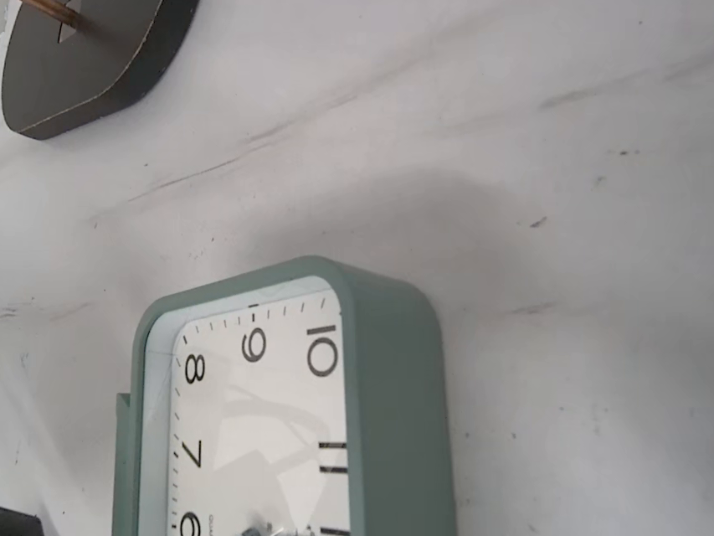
> I want the one farther from the camera, the clock near (295, 529) or point (89, 378).
Probably point (89, 378).
> the camera and point (511, 90) less than 40 cm apart?
Yes
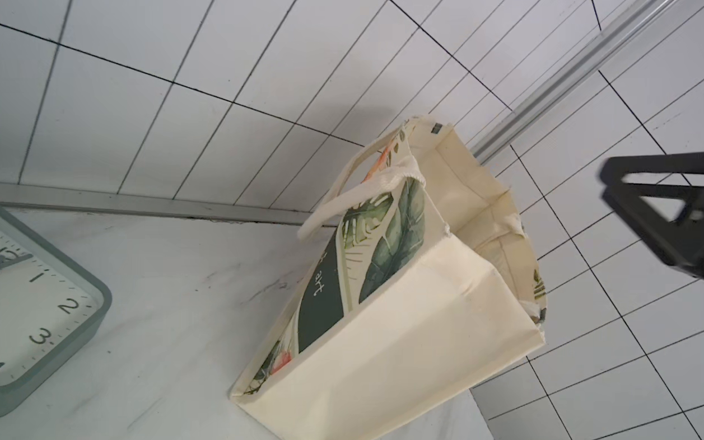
> I want the one farther from the camera, the canvas bag near (405, 348) or point (633, 83).
Probably point (633, 83).
> the camera and point (288, 367) less than 10 cm apart?
No
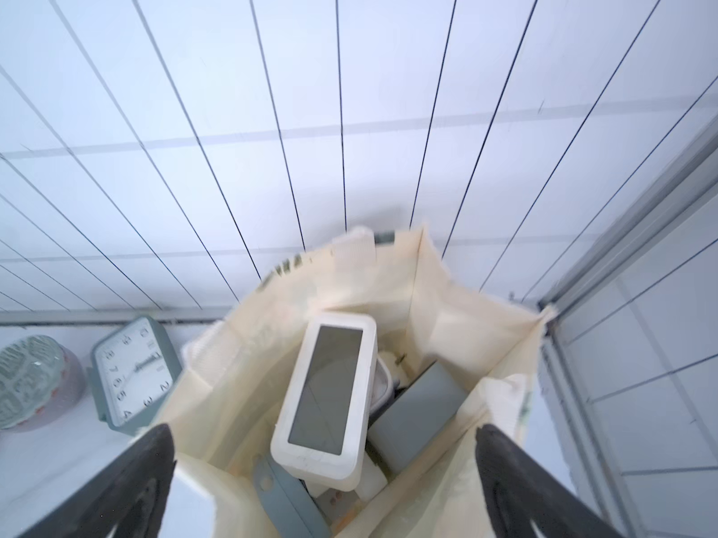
> I want the one farther from the camera, the grey-green square clock near (133, 372) or the white digital alarm clock near (325, 390).
Probably the grey-green square clock.
> the camera and point (177, 431) less than 10 cm apart?
No
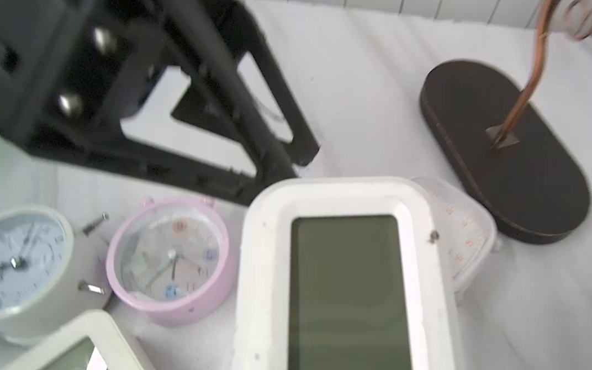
> I want the one farther from the camera, the white digital clock near (353, 363) or point (124, 35).
Probably point (124, 35).
> the camera and point (355, 282) less than 4 cm apart?
No
